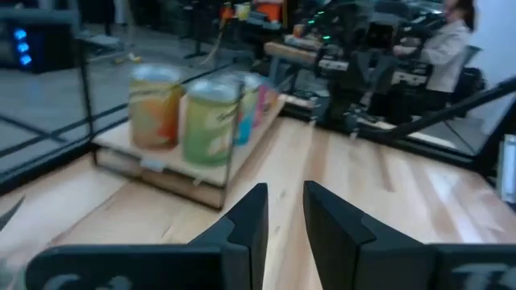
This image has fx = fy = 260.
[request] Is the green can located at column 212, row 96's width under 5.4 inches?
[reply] Yep
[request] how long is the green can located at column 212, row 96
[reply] About 4.3 inches
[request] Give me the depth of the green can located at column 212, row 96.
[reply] About 12.1 inches
